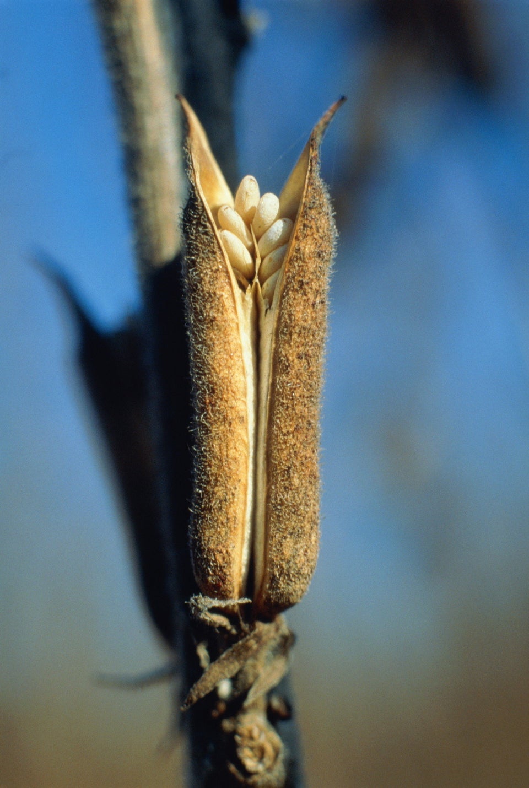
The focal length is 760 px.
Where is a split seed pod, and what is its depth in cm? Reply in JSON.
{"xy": [254, 377], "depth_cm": 4.3}
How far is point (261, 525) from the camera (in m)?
0.04
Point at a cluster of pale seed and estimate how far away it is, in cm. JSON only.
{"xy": [262, 230], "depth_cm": 4.3}
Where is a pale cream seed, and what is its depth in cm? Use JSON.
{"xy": [238, 254], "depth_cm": 4.2}
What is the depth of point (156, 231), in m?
0.05
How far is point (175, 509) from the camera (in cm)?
4.6
